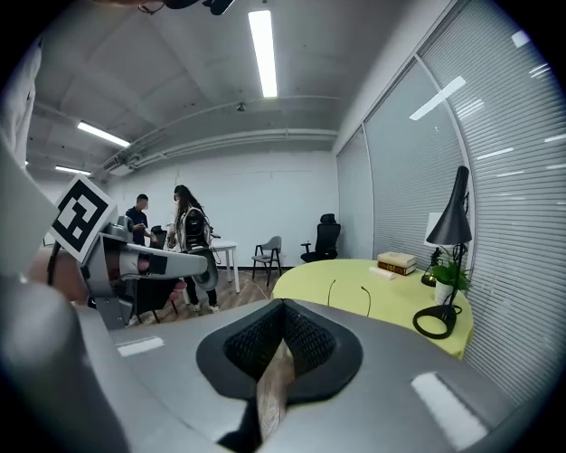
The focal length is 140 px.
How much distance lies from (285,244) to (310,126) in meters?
2.651

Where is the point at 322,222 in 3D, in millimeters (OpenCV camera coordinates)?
(782, -72, 2648)

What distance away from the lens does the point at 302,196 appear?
2.825 meters

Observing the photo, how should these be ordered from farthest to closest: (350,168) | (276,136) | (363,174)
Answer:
(276,136) > (350,168) > (363,174)

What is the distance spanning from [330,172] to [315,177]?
37.2 cm

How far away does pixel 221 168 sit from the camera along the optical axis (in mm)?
2854

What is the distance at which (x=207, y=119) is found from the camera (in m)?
2.400

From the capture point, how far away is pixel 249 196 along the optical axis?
9.396 ft

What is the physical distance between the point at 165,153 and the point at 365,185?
13.079 ft

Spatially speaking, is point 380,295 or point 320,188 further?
point 320,188

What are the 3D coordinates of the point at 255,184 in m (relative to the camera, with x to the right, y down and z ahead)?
(-0.597, -0.901, 2.855)

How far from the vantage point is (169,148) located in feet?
7.408

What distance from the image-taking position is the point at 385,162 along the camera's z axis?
117.5 centimetres

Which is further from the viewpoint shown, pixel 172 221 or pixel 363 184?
pixel 363 184

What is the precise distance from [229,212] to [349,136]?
8.941ft

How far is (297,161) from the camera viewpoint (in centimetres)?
282.0

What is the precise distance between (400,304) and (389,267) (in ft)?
1.433

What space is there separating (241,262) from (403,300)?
9.534 ft

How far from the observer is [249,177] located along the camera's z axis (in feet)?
9.360

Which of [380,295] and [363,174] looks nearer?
[380,295]

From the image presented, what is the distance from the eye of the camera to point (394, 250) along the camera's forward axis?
1107mm

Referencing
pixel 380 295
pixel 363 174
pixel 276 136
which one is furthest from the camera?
pixel 276 136

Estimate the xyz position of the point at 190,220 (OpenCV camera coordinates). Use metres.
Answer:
(-1.002, -0.070, 1.314)
